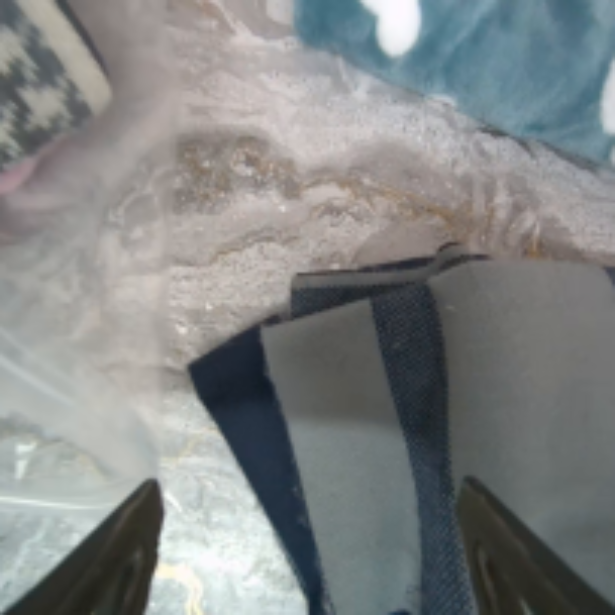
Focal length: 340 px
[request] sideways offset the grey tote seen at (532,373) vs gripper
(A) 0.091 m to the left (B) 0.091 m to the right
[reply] (B)
